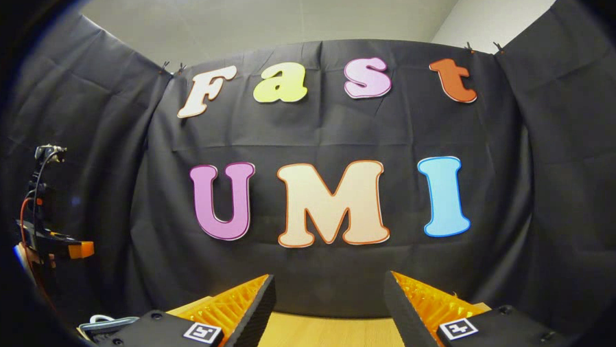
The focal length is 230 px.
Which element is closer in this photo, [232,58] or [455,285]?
[455,285]

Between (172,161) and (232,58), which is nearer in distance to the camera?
(172,161)

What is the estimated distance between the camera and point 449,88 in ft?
2.499

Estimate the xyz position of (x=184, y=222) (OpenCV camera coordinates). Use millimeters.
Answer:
(-536, 233, 818)

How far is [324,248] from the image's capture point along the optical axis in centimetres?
72.7

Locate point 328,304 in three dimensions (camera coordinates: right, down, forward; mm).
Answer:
(65, 553, 681)

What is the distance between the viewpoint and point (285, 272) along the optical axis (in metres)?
0.732

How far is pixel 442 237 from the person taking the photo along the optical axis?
65.5 centimetres

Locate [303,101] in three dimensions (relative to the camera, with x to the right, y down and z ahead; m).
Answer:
(-0.023, -0.343, 0.878)

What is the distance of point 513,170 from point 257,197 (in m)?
1.071

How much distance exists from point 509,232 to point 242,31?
9.641ft

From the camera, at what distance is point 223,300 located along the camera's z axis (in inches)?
4.21

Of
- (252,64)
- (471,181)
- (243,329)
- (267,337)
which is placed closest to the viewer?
(243,329)

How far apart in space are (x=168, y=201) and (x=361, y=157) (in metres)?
0.863

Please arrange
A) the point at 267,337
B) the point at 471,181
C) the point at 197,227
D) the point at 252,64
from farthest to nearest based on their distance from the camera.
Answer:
the point at 252,64
the point at 197,227
the point at 471,181
the point at 267,337

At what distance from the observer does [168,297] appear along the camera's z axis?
78.2 cm

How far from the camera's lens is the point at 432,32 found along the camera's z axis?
1689 mm

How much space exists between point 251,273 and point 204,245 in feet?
0.762

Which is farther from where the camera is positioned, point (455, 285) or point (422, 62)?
point (422, 62)

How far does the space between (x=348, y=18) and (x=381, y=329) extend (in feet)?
8.935

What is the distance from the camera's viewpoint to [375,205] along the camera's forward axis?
0.730 m

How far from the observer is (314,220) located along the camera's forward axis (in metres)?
0.754

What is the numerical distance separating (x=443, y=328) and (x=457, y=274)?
0.831 m
